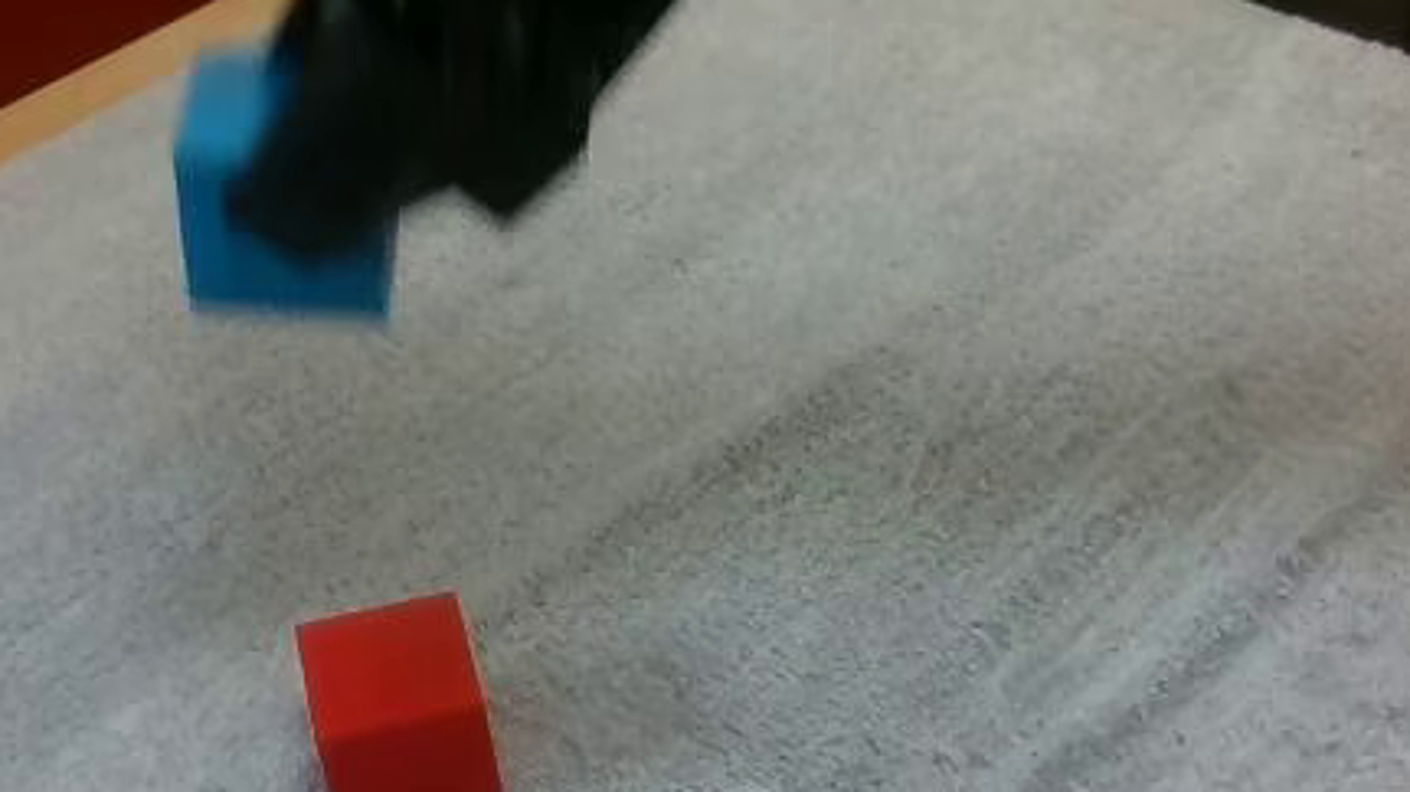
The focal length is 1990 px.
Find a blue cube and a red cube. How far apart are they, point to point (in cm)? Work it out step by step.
Blue cube: pixel (263, 270), depth ~ 39.8 cm
Red cube: pixel (404, 711), depth ~ 45.9 cm
Difference across the image ~ 9.2 cm
Depth difference = 45.9 - 39.8 = 6.1 cm
Straight-line distance = sqrt(difference across the image**2 + depth difference**2) = sqrt(9.2**2 + 6.1**2) = 11.0 cm
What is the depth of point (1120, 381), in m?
0.591
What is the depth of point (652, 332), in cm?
61.8
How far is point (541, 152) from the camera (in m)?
0.350
